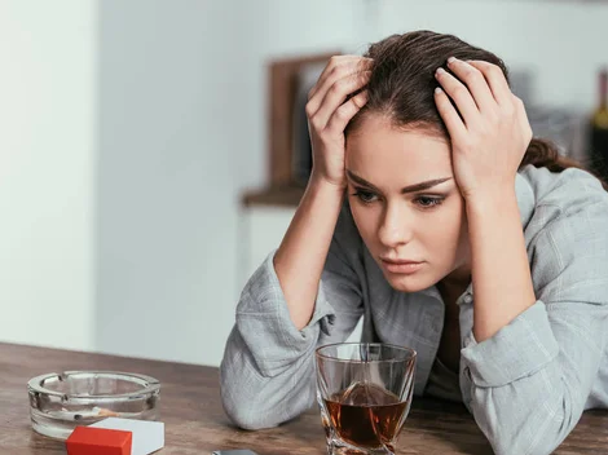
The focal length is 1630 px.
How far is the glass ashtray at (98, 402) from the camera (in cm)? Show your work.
Edges: (29, 409), (159, 393)
True size ≈ 12.0 cm
Apparent size = sqrt((159 - 29)^2 + (409 - 393)^2) = 131 px
Distance = focal length * true size / apparent size = 1630 * 12.0 / 131 = 149.3 cm
